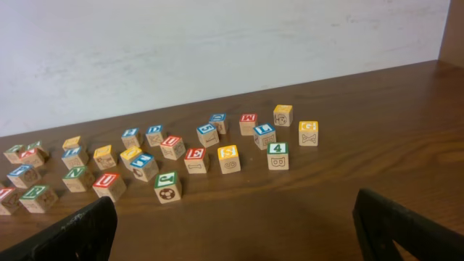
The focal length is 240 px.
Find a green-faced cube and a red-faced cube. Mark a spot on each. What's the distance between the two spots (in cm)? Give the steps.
Green-faced cube: at (278, 148), depth ≈ 34.9 cm
Red-faced cube: at (110, 187), depth ≈ 34.3 cm
Gap in the image plane ≈ 25.3 cm
Depth gap = 34.9 − 34.3 = 0.6 cm
Straight-line distance = √(gap in the image plane² + depth gap²) = √(25.3² + 0.6²) = 25.3 cm
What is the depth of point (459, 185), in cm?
27.8
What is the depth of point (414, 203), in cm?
26.8
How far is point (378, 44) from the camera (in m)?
0.571
